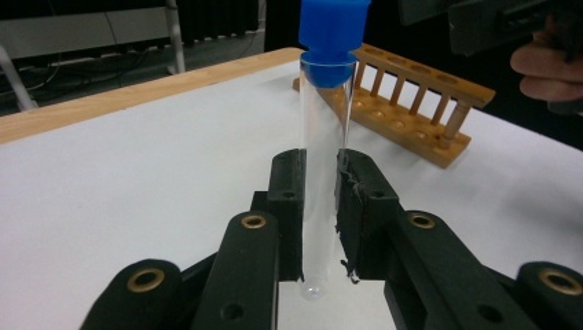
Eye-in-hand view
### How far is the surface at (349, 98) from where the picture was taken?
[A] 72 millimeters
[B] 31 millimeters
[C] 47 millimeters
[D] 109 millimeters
A

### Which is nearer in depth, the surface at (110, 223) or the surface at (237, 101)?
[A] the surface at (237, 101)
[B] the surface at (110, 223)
B

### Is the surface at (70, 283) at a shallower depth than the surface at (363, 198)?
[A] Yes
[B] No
B

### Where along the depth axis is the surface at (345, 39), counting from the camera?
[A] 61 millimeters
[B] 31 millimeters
A

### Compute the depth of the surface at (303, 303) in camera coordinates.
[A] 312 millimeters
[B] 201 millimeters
B

